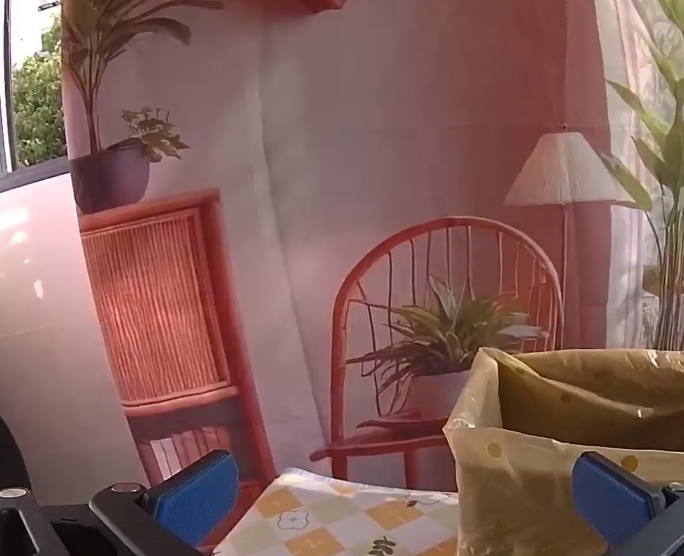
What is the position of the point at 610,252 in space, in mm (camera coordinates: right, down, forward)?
(486, -56, 865)

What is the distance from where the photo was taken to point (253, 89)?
69.1 centimetres

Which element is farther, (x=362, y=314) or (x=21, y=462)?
(x=21, y=462)

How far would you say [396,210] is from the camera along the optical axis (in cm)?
76.7

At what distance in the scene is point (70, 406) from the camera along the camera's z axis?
1.06 m

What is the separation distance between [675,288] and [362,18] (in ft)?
2.62

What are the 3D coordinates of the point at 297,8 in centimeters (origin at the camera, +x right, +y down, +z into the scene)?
(-7.2, -38.8, 67.8)

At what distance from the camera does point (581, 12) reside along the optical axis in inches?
29.81

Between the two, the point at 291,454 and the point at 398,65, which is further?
the point at 291,454

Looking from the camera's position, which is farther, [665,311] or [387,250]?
[665,311]

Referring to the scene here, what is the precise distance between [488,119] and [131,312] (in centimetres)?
60.3

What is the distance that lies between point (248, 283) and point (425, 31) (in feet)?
1.49

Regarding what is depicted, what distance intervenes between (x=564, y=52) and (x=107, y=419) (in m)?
1.19

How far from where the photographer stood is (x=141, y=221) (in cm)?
68.8

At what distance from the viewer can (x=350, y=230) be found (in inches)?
29.93

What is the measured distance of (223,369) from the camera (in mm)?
751

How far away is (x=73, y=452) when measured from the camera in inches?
42.56

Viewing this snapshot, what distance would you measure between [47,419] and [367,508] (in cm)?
85.4

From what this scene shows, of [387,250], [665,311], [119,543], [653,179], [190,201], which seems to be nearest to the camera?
[119,543]

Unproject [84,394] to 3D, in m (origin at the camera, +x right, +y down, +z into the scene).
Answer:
(-0.591, 0.248, 1.065)

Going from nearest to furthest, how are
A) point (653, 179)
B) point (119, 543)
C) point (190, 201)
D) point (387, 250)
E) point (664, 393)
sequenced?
point (119, 543), point (664, 393), point (190, 201), point (387, 250), point (653, 179)

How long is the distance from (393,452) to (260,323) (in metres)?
0.32

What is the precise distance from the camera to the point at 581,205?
2.725ft
